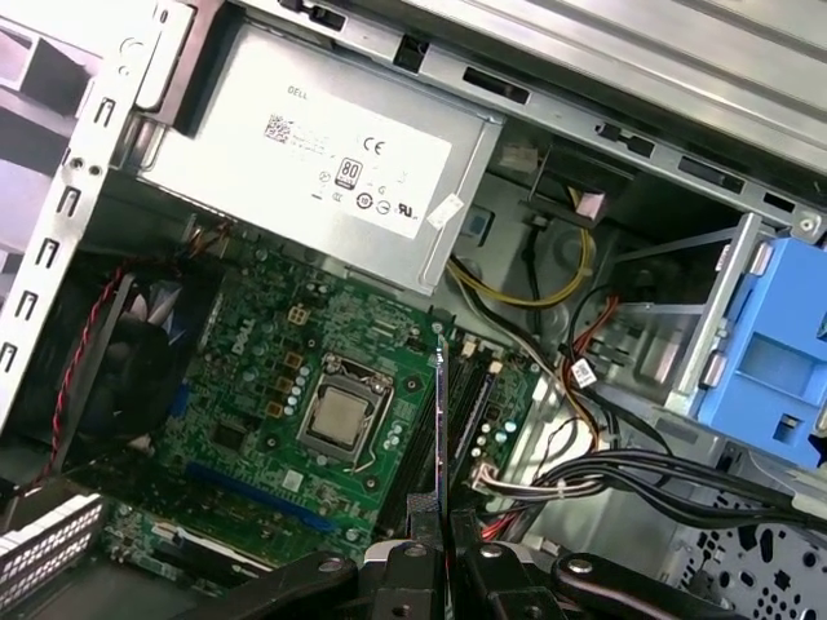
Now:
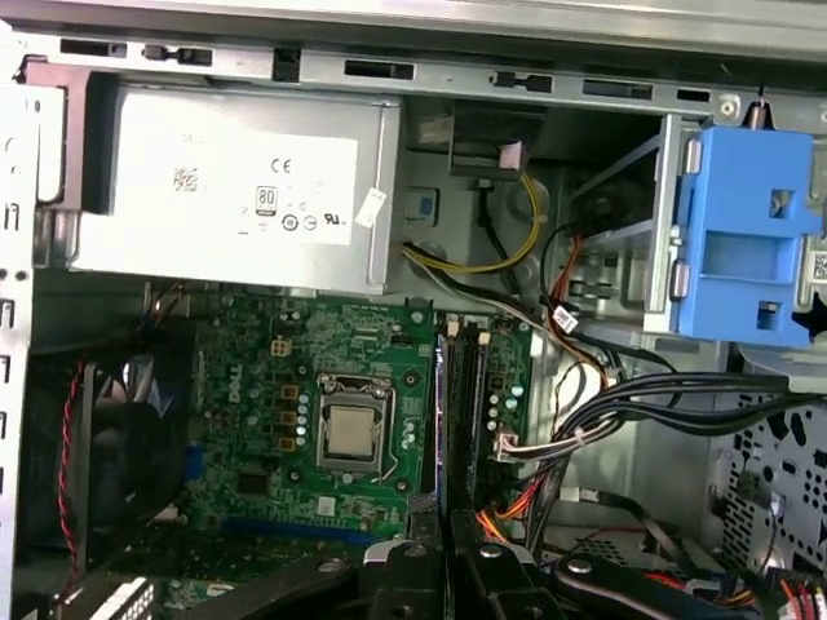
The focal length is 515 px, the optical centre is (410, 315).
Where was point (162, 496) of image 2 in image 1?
[144, 423]
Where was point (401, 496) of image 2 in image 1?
[367, 493]
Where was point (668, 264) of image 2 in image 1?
[707, 351]
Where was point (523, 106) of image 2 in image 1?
[618, 162]
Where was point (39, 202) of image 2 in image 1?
[135, 106]
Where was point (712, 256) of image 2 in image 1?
[751, 357]
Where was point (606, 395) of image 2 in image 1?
[597, 457]
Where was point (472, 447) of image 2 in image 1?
[451, 467]
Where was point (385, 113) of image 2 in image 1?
[487, 127]
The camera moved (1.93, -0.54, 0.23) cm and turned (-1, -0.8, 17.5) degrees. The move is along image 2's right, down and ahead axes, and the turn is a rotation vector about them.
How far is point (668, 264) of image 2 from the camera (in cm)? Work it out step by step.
In image 1: (707, 351)
Lens distortion: small
Corrected for the turn = (707, 351) rotated by (1, 0.8, -17.5) degrees = (712, 250)
Disparity in x = 712 − 668 = 44 px
Pixels from centre = 712 − 410 = 302 px
Depth = (focal length × move right − pixels from centre × move ahead) / disparity = (515 × 1.93 − 302 × 0.23) / 44 = (993.95 − 69.46) / 44 = 924.49 / 44 = 21.0 cm
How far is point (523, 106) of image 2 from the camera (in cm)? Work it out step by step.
In image 1: (618, 162)
Lens distortion: small
Corrected for the turn = (618, 162) rotated by (1, 0.8, -17.5) degrees = (570, 94)
Disparity in x = 570 − 523 = 47 px
Pixels from centre = 570 − 410 = 160 px
Depth = (focal length × move right − pixels from centre × move ahead) / disparity = (515 × 1.93 − 160 × 0.23) / 47 = (993.95 − 36.8) / 47 = 957.15 / 47 = 20.4 cm
